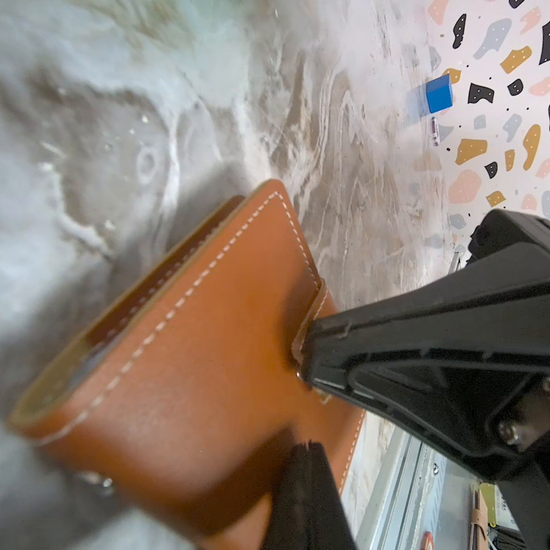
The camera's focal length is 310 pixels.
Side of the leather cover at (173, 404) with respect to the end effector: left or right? left
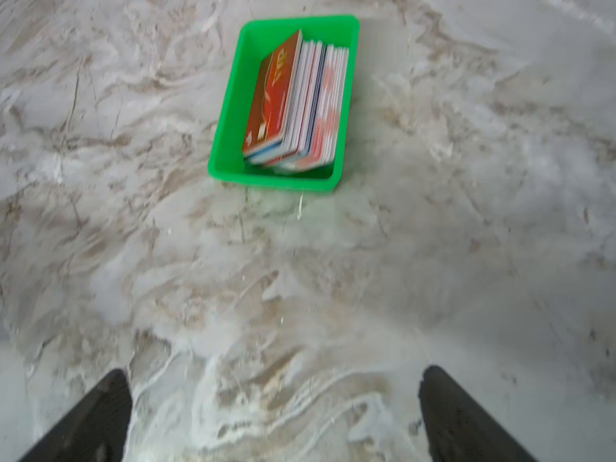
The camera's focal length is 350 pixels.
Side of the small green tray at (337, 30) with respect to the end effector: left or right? right
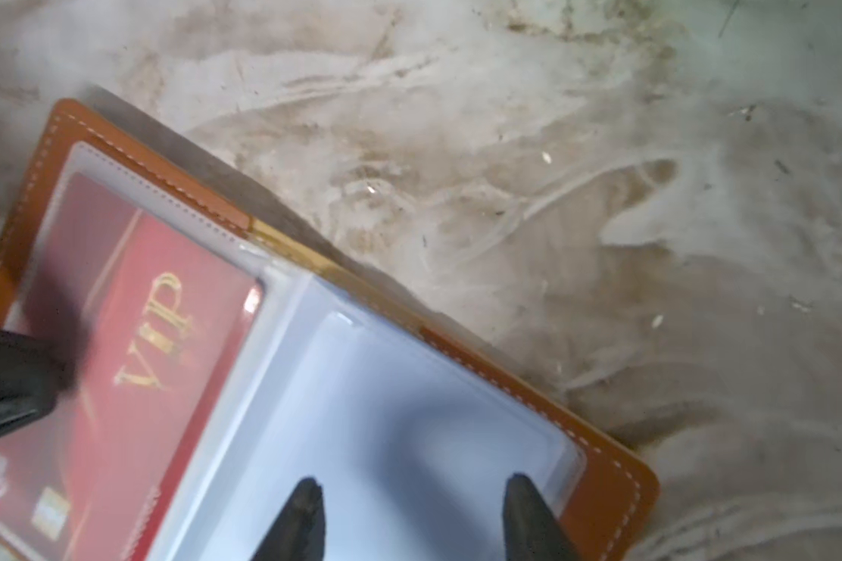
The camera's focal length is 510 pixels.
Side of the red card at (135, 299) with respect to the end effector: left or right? left
